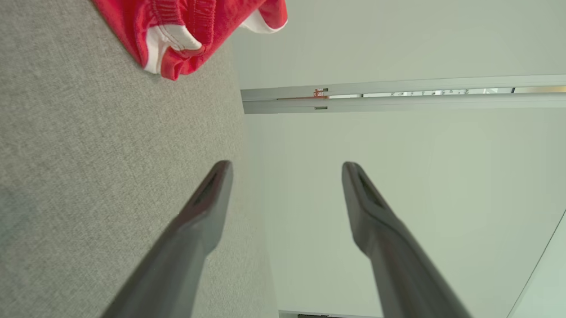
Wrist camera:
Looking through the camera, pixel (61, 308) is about 135 millimetres away.
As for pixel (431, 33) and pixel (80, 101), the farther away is pixel (431, 33).
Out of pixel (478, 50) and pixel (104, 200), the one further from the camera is pixel (478, 50).
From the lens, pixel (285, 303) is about 1203 millimetres away.
